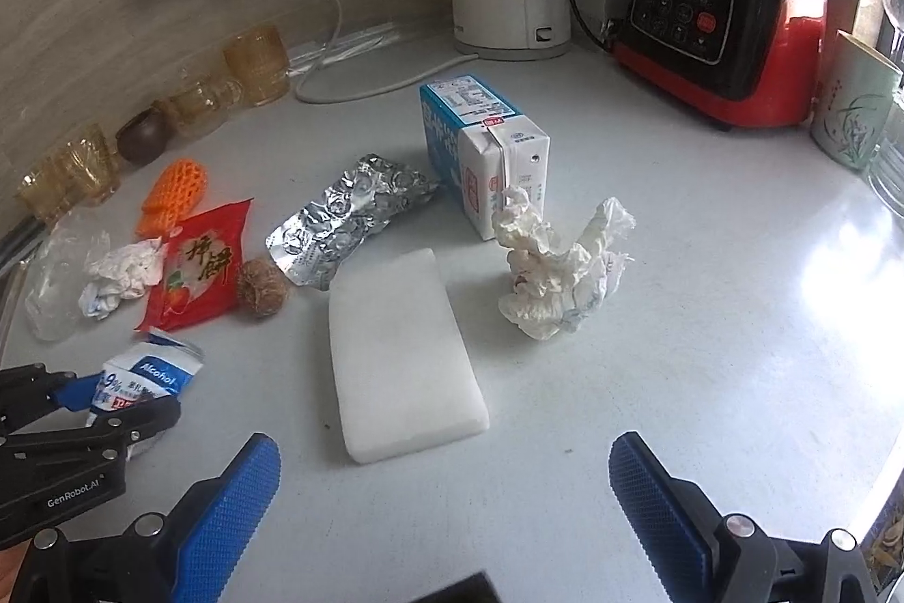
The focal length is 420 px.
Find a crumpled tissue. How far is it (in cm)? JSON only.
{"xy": [560, 276], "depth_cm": 17.6}
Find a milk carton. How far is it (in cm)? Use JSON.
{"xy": [485, 160], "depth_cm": 20.1}
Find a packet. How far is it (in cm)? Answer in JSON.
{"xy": [148, 374], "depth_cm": 18.4}
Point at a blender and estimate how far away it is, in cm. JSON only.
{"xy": [717, 15], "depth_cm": 23.2}
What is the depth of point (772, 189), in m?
0.25
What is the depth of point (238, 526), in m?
0.08
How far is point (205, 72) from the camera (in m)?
0.39
